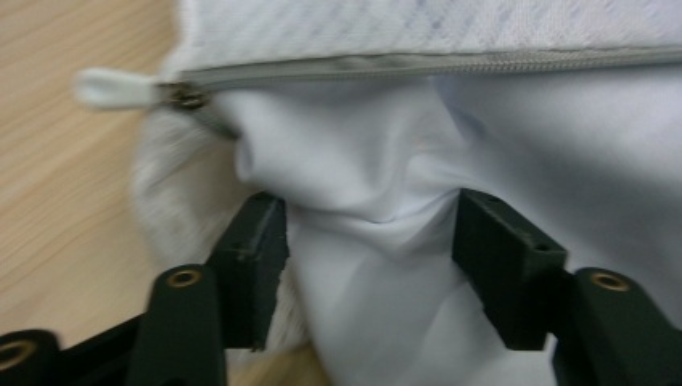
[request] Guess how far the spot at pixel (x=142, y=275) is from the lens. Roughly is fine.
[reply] 11 cm
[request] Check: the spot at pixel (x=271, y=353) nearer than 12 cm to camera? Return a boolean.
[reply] True
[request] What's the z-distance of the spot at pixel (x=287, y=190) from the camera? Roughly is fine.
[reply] 9 cm
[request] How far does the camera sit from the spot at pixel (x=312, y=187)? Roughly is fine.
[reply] 9 cm
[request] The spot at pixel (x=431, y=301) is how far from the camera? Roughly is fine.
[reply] 9 cm
